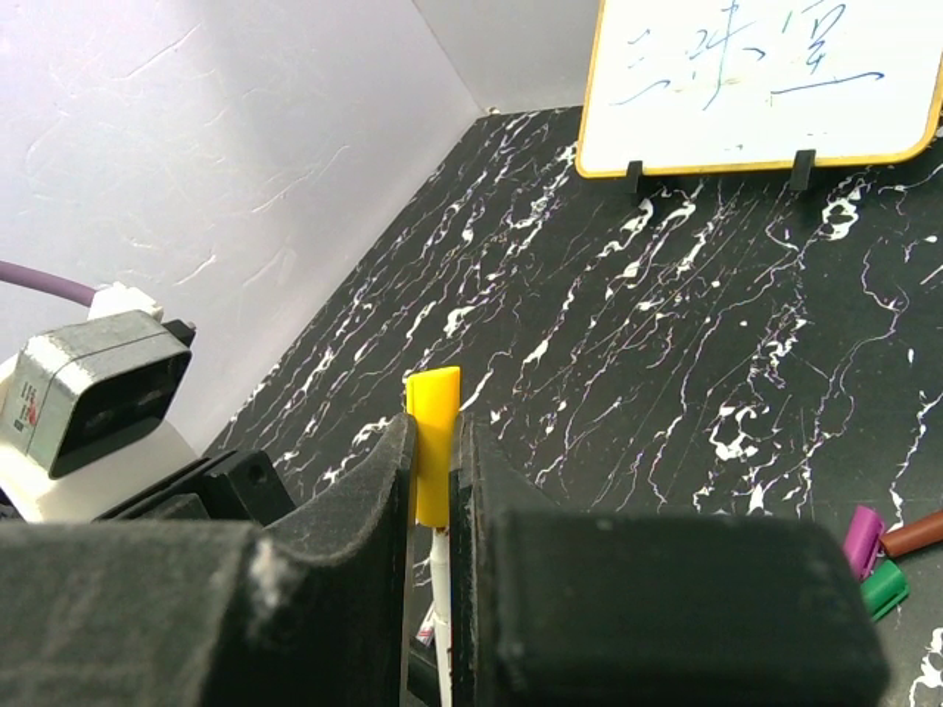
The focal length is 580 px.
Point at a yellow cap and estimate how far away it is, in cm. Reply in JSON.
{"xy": [433, 391], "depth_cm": 14.2}
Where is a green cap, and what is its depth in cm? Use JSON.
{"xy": [886, 588], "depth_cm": 27.5}
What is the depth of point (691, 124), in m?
0.508
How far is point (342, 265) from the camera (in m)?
0.808
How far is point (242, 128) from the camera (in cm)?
69.9
